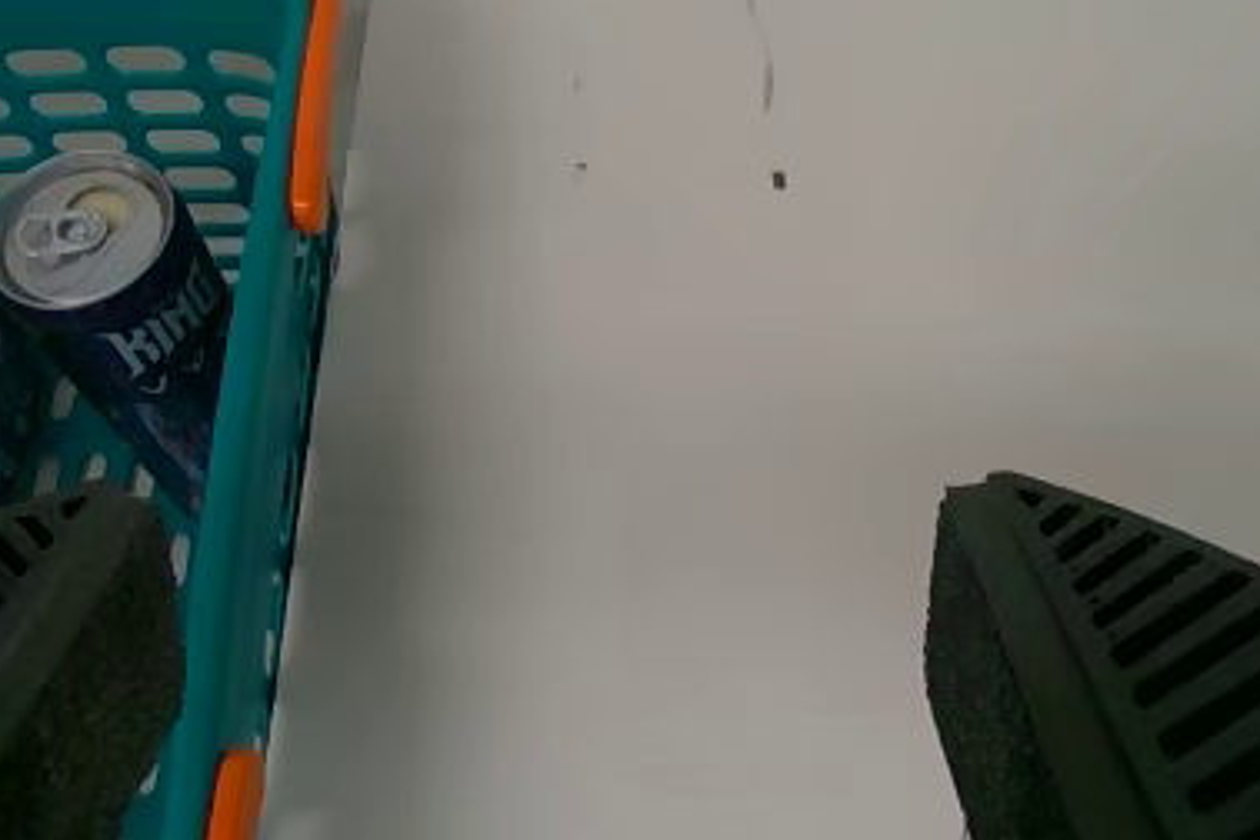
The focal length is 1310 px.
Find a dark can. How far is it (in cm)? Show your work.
Location: (95, 251)
Edges: (69, 374), (211, 259)
Apparent size = √((211 − 69)² + (374 − 259)²) = 183 px
Actual size ≈ 5.3 cm
Distance = focal length × actual size ÷ apparent size = 1310 × 5.3 ÷ 183 = 37.9 cm
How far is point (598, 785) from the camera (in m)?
0.306
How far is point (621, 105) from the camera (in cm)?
39.7
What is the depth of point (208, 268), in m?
0.385
